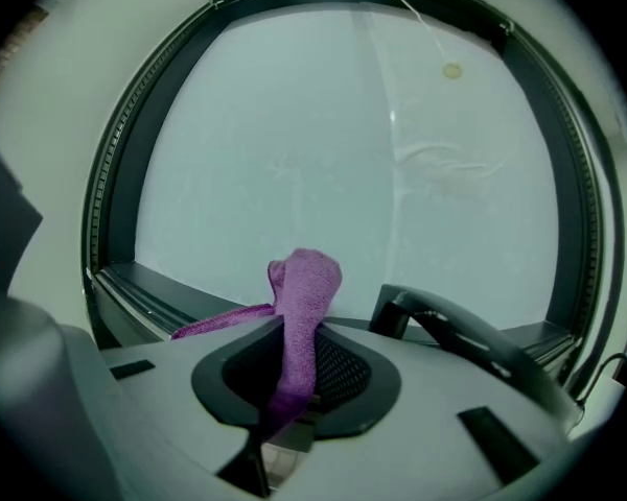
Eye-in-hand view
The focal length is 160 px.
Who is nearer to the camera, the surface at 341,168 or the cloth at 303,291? cloth at 303,291
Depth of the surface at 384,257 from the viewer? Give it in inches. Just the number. 5.7
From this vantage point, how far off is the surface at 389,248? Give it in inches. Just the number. 5.7
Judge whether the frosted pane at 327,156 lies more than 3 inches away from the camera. Yes.
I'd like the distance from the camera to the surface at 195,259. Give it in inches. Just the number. 6.8
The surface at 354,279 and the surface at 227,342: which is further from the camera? surface at 354,279
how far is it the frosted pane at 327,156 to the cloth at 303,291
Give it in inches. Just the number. 5.2
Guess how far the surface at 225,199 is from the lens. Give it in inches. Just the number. 6.4
